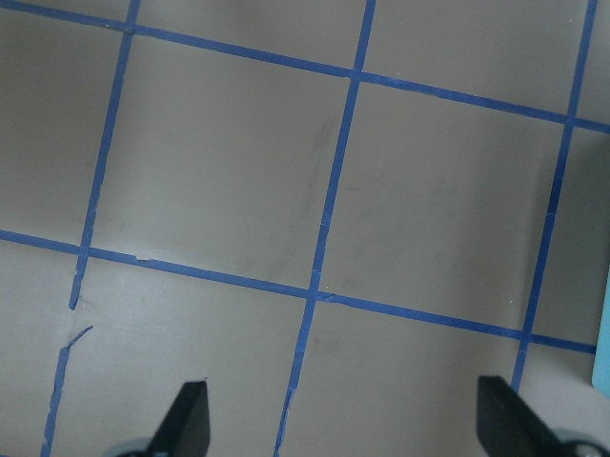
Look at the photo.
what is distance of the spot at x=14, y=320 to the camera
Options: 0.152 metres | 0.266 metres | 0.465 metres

0.465 metres

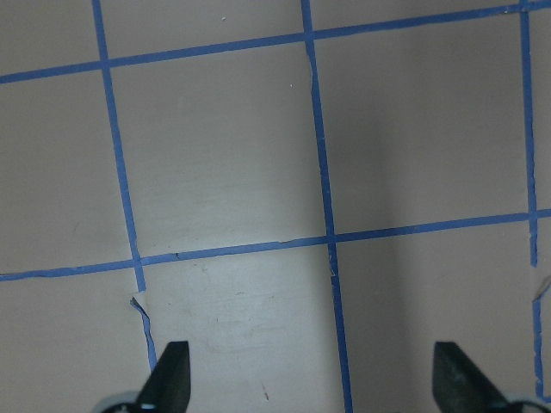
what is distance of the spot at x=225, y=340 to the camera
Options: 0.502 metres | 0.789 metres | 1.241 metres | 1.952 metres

0.502 metres

